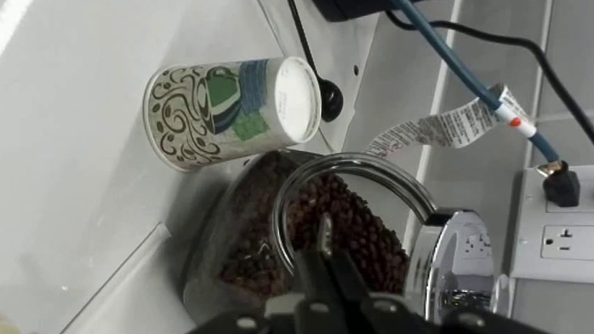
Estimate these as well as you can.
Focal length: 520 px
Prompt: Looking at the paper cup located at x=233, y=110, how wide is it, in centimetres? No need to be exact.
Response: 7 cm

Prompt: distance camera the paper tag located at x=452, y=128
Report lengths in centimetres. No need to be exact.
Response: 46 cm

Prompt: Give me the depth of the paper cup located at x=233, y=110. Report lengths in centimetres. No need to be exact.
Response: 37 cm

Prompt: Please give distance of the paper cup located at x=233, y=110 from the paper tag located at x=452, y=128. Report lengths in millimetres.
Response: 213 mm

